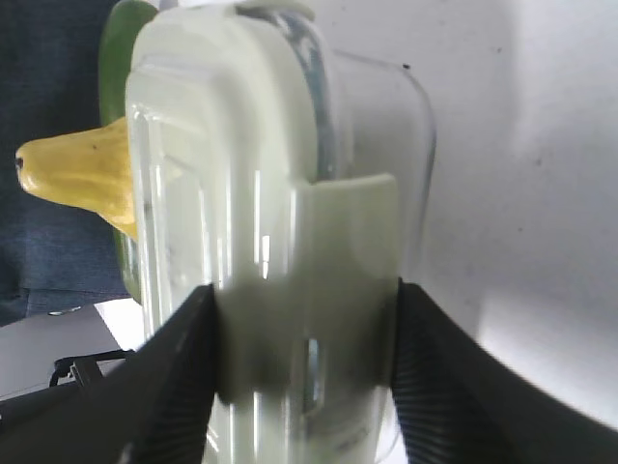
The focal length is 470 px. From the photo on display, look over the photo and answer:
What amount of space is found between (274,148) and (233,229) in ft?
0.065

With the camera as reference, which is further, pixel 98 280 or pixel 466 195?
pixel 98 280

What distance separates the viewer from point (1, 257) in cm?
28.7

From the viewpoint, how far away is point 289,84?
0.275ft

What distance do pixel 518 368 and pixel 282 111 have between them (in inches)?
3.56

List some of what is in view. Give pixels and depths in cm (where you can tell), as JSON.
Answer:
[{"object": "pear", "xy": [82, 175]}, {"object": "lunch box", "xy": [250, 193], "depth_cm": 9.0}]

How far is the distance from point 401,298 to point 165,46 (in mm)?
83

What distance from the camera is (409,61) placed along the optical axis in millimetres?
133

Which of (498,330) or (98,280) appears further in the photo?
(98,280)

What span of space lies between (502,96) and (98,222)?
0.846 ft

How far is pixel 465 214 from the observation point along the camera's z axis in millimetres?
126

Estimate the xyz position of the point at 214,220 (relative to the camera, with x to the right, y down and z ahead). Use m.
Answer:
(-0.020, 0.001, 0.099)

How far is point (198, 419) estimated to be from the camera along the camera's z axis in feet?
0.299

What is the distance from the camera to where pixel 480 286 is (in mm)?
126

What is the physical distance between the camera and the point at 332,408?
0.096m

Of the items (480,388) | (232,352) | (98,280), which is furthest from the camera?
(98,280)

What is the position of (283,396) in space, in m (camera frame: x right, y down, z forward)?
(-0.006, 0.036, 0.095)

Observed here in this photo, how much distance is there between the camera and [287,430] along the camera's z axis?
0.097 m
